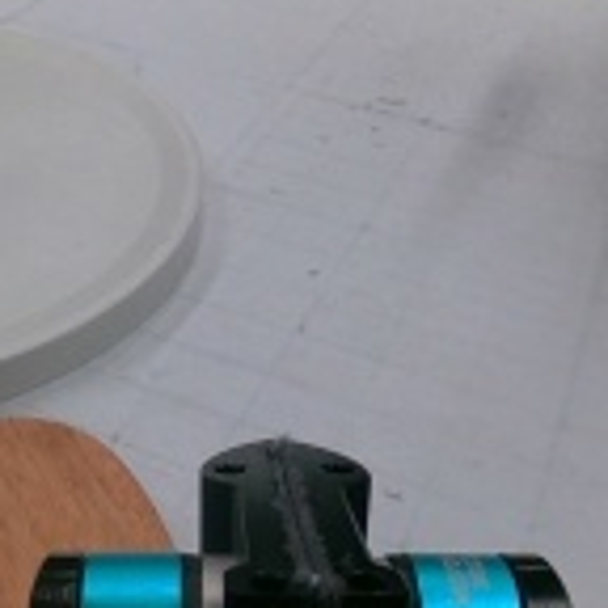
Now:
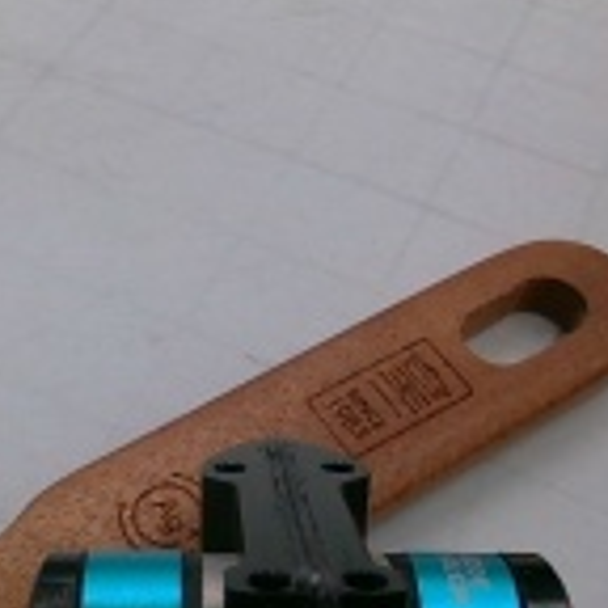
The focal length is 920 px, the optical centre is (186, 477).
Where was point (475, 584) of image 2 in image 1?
on the gripper
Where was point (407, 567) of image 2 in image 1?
on the gripper
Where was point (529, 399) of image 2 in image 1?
out of view
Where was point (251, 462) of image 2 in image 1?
on the gripper
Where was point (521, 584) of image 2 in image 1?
on the gripper
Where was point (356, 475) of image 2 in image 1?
on the gripper
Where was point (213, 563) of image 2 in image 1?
on the gripper
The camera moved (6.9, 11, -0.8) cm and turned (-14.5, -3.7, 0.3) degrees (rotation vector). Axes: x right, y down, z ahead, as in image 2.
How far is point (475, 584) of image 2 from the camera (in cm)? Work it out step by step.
In image 1: it moves with the camera, so can't triangulate
Estimated depth ≈ 7.8 cm
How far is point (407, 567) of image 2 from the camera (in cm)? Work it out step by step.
In image 1: it moves with the camera, so can't triangulate
Estimated depth ≈ 8.0 cm
